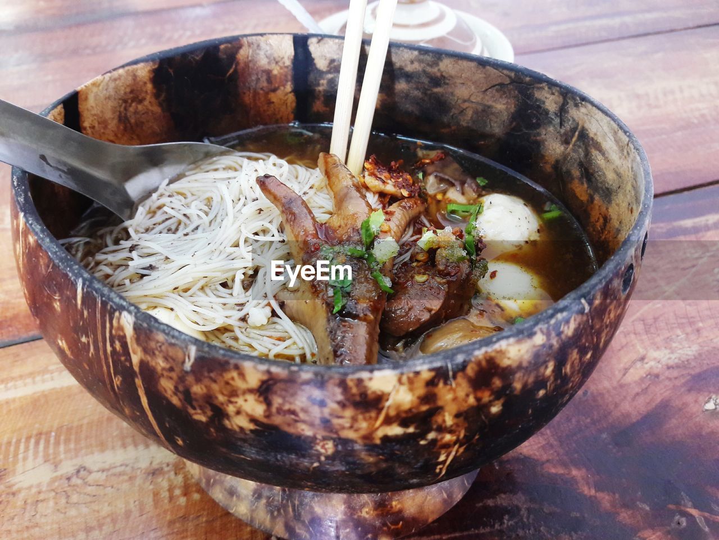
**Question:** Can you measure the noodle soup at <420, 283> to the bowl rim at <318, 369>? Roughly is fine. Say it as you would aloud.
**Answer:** seven centimetres

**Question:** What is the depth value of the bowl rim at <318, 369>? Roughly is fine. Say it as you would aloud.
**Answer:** nineteen centimetres

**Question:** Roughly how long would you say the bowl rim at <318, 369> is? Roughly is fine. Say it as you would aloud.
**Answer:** twelve centimetres

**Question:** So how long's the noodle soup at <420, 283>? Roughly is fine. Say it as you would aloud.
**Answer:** fourteen centimetres

